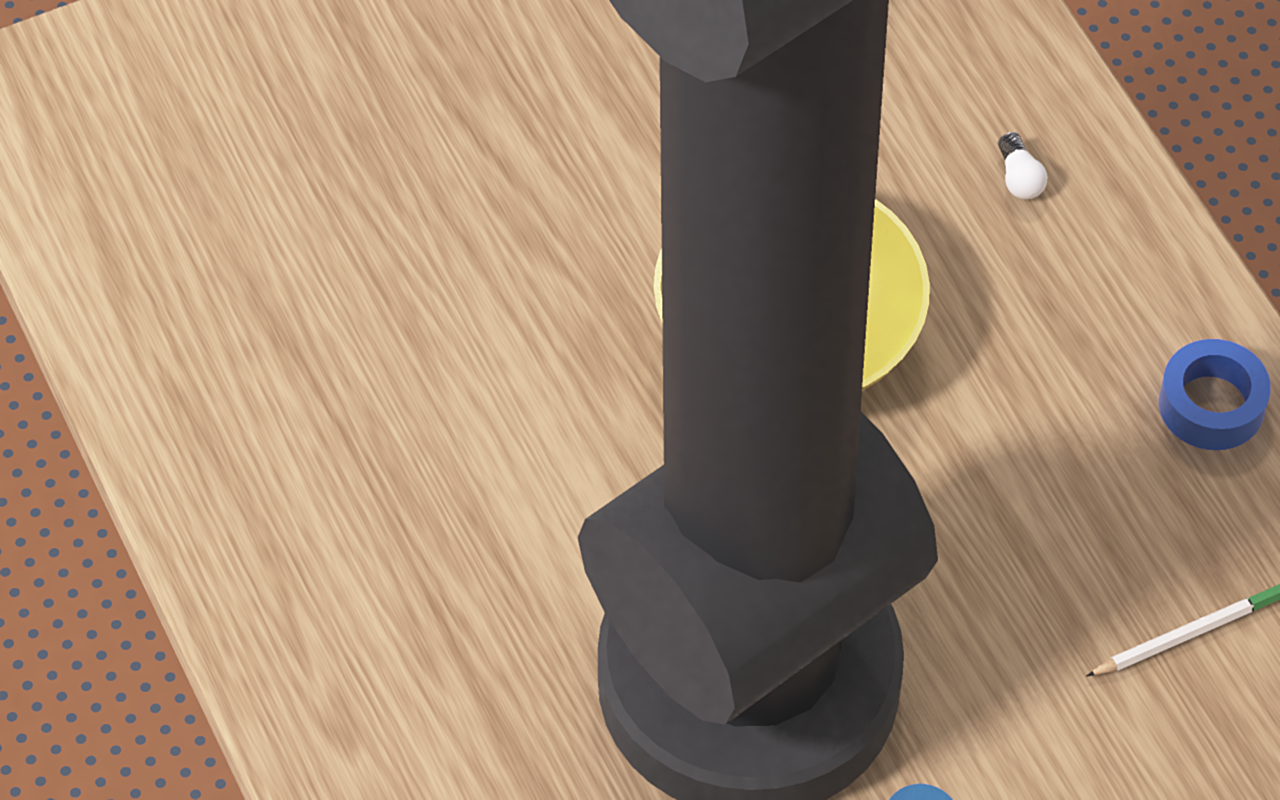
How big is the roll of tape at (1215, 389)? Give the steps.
Real size ≈ 5.3 cm
Edges: (1201, 448), (1227, 341)
Apparent size = √((1227 − 1201)² + (448 − 341)²) = 110 px
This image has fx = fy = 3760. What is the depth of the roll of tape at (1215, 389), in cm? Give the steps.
Distance from the camera = focal length × real size ÷ apparent size = 3760 × 5.3 ÷ 110 = 181.2 cm
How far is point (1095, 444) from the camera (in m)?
1.757
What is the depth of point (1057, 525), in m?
1.733
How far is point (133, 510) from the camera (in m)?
1.734
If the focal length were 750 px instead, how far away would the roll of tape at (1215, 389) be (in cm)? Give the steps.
Distance from the camera = focal length × real size ÷ apparent size = 750 × 5.3 ÷ 110 = 36.1 cm
